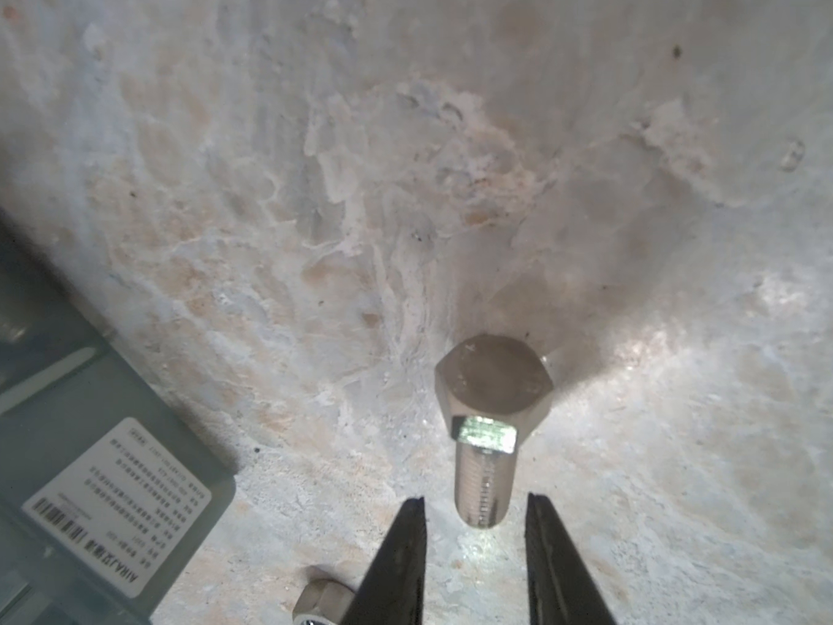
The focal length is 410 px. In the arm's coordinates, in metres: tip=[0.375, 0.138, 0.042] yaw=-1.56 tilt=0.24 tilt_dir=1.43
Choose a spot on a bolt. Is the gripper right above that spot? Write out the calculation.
Bolt: pixel (485, 416)
Spot straight below the gripper: (476, 500)
Offset right in the picture ~ 0.002 m
Offset up in the picture ~ 0.027 m
Picture right, in the arm's axes = (cos(yaw), sin(yaw)) = (cos(-1.56), sin(-1.56)) = (0.011, -1.000)
Picture up, in the arm's axes = (-sin(yaw), cos(yaw)) = (1.000, 0.011)
Move = offset right * picture right + offset up * picture up = 0.002 * (0.011, -1.000) + 0.027 * (1.000, 0.011) = (0.027, -0.002) m
New position = tip + move = (0.375, 0.138) + (0.027, -0.002) = (0.402, 0.136) m
Distance to move = sqrt(0.027**2 + (-0.002)**2) = 0.027 m
Lined up (within 0.02 m)? 0.027 >= 0.02, so no
